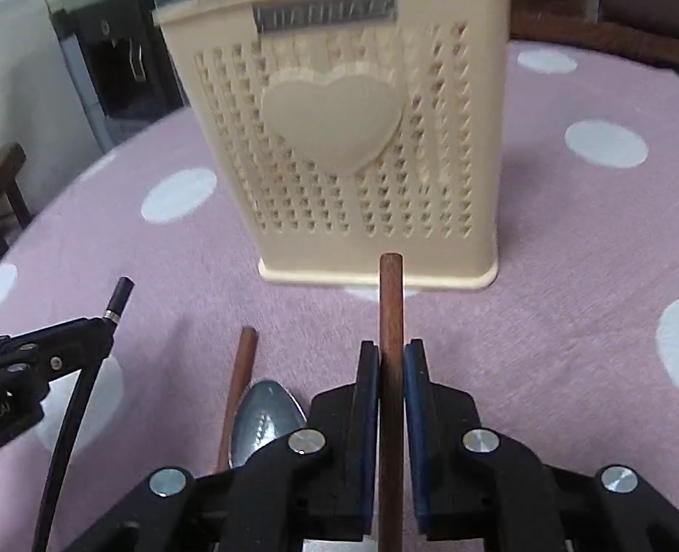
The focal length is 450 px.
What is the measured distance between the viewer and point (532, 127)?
328mm

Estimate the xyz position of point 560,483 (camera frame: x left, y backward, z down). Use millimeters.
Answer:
(-40, -71, 40)

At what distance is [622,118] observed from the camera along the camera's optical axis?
31.8 cm

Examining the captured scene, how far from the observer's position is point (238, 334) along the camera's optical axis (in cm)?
23.4

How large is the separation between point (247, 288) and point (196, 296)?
0.111 ft

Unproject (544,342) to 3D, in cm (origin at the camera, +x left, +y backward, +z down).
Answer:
(-9.4, -19.2, 3.3)

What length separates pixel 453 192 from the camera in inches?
7.37

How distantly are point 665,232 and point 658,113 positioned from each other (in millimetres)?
178

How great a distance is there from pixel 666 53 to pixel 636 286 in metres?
0.551

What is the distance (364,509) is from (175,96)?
38.78 inches

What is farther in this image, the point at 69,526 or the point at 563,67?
the point at 563,67

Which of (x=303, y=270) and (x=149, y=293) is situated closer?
(x=303, y=270)

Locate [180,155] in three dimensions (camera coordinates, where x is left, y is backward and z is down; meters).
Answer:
(0.156, -0.404, -0.112)

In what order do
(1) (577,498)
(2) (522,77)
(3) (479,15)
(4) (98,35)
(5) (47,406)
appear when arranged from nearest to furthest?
1. (1) (577,498)
2. (3) (479,15)
3. (5) (47,406)
4. (2) (522,77)
5. (4) (98,35)

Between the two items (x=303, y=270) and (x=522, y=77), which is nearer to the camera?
(x=303, y=270)

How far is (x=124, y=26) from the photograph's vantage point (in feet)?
2.485

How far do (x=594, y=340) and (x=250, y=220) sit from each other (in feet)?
0.596

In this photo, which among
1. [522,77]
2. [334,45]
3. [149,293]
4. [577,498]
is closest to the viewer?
[577,498]

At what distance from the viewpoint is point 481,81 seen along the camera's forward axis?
14.5cm

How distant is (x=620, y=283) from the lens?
8.04 inches

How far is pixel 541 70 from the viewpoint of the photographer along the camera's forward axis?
40.8cm

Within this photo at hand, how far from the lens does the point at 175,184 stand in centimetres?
36.4
